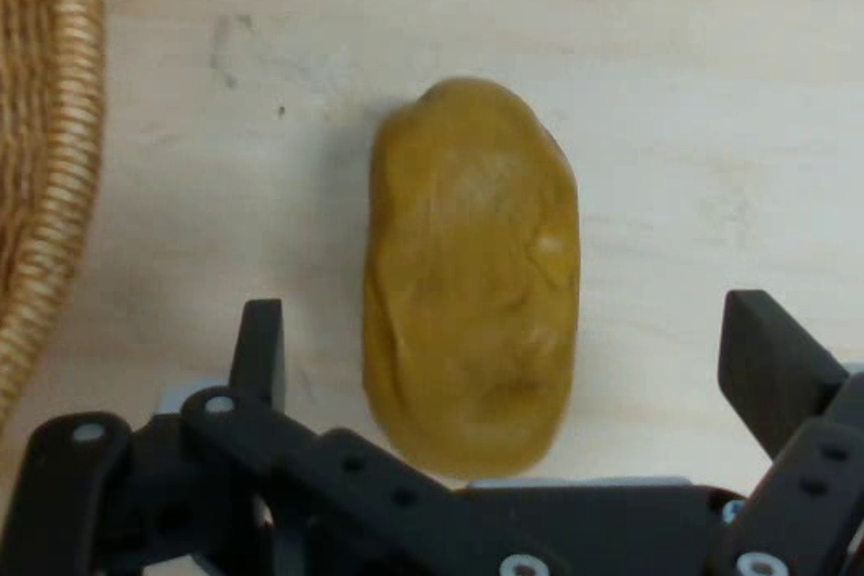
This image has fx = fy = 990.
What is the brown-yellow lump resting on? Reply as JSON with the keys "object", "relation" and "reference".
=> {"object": "brown-yellow lump", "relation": "on", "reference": "pale tabletop"}
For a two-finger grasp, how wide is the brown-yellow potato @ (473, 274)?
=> 4.8 cm
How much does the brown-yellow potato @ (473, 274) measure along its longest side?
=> 9.2 cm
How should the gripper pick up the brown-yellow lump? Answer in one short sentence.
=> Close the jaws gently on its two long sides, near the middle.
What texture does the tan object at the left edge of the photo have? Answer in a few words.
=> Woven, with a wrapped rim
